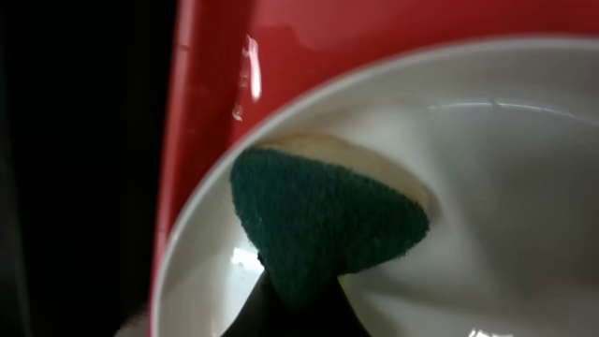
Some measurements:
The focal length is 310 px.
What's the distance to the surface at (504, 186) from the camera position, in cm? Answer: It's roughly 8.1 centimeters from the lens.
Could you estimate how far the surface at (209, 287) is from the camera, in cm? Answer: Roughly 10.1 centimeters.
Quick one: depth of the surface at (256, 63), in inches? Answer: It's 3.6 inches away.
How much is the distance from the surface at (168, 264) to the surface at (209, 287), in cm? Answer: I'd say 1.7 centimeters.
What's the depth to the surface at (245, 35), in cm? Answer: I'd estimate 8.9 centimeters.
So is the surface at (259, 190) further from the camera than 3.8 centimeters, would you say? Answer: yes
